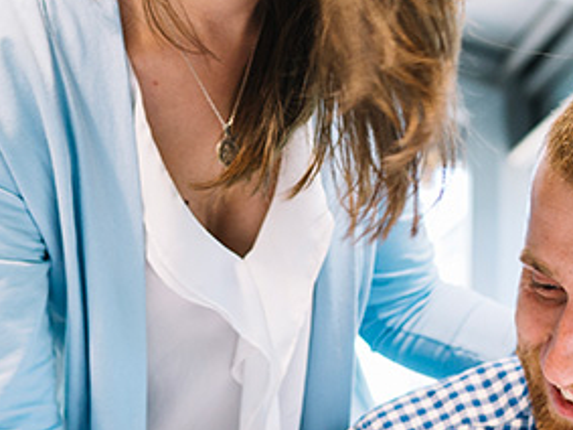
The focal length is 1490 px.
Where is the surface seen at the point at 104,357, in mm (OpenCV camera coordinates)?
(-144, 114, 1202)

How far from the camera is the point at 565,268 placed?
1.20 metres

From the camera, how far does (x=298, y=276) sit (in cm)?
126

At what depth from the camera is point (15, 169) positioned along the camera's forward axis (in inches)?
45.7

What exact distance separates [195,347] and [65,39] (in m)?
0.28

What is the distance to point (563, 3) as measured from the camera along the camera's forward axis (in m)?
6.22

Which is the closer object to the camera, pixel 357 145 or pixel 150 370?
pixel 357 145

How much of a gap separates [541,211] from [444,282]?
309mm

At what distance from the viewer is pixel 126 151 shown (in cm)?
118

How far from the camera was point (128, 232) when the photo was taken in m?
1.19

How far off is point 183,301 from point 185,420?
0.11 metres

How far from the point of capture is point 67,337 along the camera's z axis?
1215 millimetres

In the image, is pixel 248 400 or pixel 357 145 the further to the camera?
pixel 248 400

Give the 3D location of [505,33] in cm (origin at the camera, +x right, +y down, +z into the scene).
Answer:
(104, -86, 708)

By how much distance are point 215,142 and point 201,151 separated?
14mm

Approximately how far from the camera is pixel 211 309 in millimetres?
1253

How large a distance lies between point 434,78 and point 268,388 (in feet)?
1.40

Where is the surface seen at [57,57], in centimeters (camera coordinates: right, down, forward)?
(-17, -12, 118)

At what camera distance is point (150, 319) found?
1.26 metres

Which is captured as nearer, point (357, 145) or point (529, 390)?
point (357, 145)
